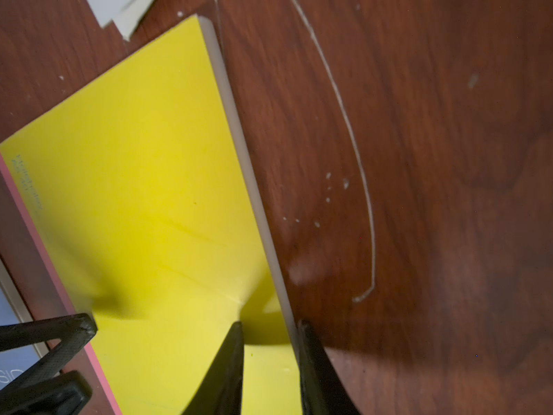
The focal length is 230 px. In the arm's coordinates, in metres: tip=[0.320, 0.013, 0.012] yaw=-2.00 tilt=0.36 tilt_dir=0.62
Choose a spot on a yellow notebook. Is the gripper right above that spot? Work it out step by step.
Yellow notebook: pixel (128, 173)
Going straight down, the gripper lands at: (277, 337)
Error right in the image ≈ -0.066 m
Error up in the image ≈ 0.059 m
Image right, in the arm's axes = (cos(yaw), sin(yaw)) = (cos(-2.00), sin(-2.00)) = (-0.416, -0.909)
Image up, in the arm's axes = (-sin(yaw), cos(yaw)) = (0.909, -0.416)
Move = error right · image right + error up · image up = -0.066 · (-0.416, -0.909) + 0.059 · (0.909, -0.416) = (0.081, 0.035) m
Target = tip + move = (0.320, 0.013) + (0.081, 0.035) = (0.401, 0.048) m
Length of the move = √(0.081² + 0.035²) = 0.088 m
Lined up (within 0.02 m)? 0.088 ≥ 0.02, so no
